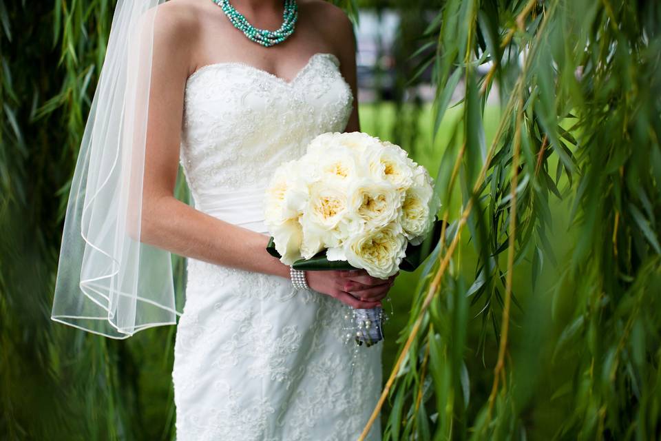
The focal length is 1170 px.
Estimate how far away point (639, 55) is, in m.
1.609
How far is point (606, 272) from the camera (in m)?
1.644
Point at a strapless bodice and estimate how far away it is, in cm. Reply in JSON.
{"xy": [253, 130], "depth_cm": 207.7}
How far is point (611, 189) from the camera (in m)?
1.633
